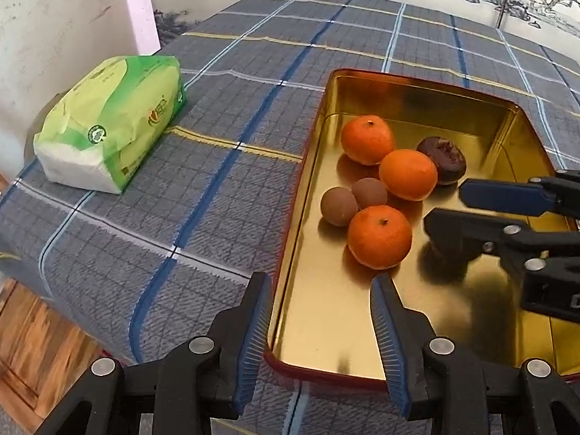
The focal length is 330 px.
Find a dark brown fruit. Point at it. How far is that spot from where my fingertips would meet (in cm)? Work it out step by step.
Where the fingertips would meet: at (319, 282), depth ≈ 13.1 cm
Dark brown fruit: at (337, 203), depth ≈ 20.9 cm
Forward = object depth - fingertip depth = 20.9 - 13.1 = 7.8 cm
Right of the fingertips ≈ 1.2 cm
Down from the fingertips ≈ -3.0 cm
Distance = √(forward² + right² + down²) = √(7.8² + 1.2² + (-3.0)²) = 8.4 cm
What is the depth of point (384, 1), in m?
0.60
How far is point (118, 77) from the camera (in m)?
0.23
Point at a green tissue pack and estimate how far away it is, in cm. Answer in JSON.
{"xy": [93, 140], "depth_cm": 20.9}
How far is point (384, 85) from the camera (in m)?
0.27
